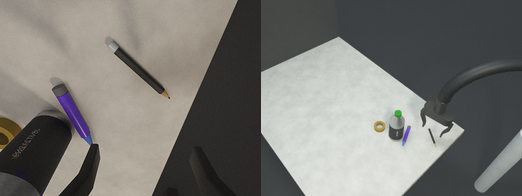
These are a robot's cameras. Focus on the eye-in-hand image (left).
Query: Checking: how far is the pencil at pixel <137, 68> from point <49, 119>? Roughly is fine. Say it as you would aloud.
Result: One hundred forty-seven millimetres.
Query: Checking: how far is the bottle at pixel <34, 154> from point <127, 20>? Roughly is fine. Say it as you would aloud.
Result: One hundred eighty-seven millimetres.
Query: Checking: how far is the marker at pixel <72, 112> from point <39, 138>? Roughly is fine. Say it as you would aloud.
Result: Fifty-two millimetres.
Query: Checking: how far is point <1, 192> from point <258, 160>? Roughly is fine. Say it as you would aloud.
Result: One thousand six hundred fifty millimetres.
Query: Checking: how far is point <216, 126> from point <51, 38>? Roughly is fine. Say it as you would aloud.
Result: One thousand one hundred seventy-two millimetres.
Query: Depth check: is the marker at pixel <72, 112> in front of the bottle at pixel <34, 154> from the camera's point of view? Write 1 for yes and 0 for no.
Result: 0
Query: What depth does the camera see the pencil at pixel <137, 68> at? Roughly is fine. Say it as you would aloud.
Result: One hundred ninety-four millimetres.
